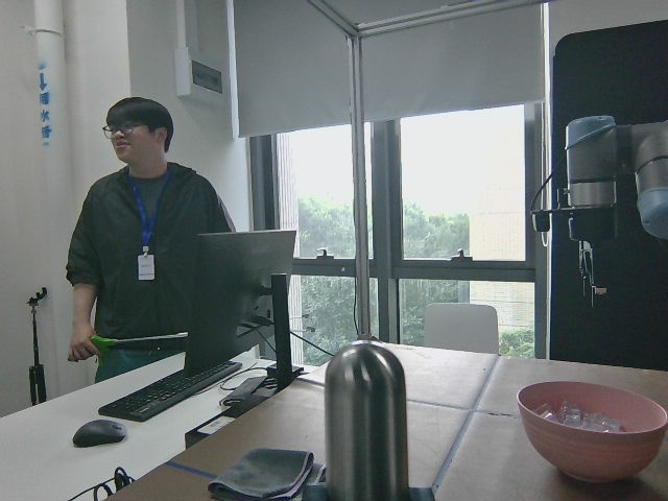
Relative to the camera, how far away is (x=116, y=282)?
5.605 ft

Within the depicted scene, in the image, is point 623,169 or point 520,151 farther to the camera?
point 520,151

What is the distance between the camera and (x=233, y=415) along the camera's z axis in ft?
3.342

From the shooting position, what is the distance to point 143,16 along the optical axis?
2.261 metres

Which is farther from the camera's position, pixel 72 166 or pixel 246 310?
pixel 72 166

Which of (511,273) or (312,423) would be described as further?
(511,273)

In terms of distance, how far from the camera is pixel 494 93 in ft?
7.563

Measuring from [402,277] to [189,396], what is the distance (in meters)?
1.755

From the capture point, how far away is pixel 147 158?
5.617 feet

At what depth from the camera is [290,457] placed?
72.3 cm

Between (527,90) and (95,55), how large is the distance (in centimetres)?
200.6

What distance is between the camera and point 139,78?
2246mm

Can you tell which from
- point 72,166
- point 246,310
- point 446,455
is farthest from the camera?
point 72,166

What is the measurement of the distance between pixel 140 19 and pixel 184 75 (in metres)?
0.316

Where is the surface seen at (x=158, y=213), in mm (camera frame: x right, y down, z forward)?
(-631, -143, 1736)

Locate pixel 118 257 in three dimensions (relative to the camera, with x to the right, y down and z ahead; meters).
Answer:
(-0.757, 0.014, 1.702)

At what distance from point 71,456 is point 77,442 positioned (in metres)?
0.050

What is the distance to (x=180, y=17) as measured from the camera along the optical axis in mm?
2454

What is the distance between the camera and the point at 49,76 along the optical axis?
2232 millimetres

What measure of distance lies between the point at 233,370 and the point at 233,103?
1.871 m

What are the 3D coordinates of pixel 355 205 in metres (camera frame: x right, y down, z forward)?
(0.061, -0.142, 1.424)

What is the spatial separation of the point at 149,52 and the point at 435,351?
1.934 m

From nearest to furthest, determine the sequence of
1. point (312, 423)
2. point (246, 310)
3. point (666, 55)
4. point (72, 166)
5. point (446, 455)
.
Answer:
1. point (446, 455)
2. point (312, 423)
3. point (246, 310)
4. point (666, 55)
5. point (72, 166)
